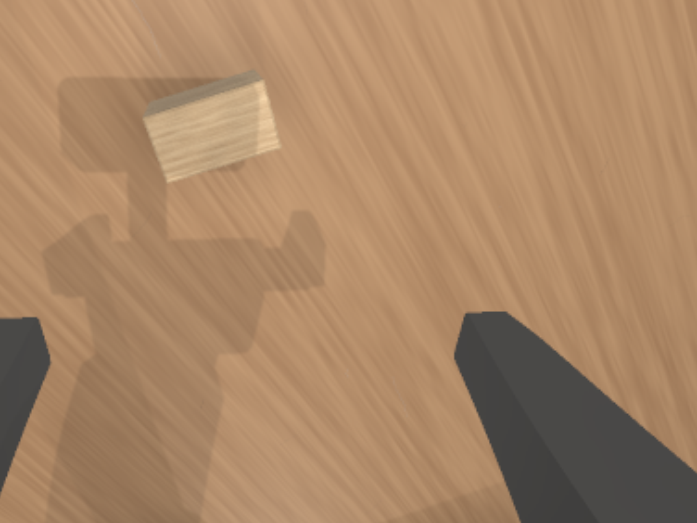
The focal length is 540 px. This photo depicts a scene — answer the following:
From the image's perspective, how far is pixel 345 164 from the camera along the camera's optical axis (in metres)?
0.30

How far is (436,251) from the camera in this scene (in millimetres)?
345

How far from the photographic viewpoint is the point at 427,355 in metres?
0.38

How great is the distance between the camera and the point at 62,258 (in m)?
0.28

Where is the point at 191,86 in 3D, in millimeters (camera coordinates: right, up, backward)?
(-81, 90, -264)

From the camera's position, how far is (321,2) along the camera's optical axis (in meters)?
0.27

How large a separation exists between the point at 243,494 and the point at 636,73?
36.9 cm

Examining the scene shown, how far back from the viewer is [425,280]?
1.156 feet

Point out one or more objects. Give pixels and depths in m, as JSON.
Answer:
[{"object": "block", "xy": [212, 127], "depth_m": 0.231}]

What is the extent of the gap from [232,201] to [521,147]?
0.17 m

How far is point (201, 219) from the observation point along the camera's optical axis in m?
0.29

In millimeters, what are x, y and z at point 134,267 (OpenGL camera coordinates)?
(-125, -4, -297)

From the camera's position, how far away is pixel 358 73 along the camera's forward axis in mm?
285
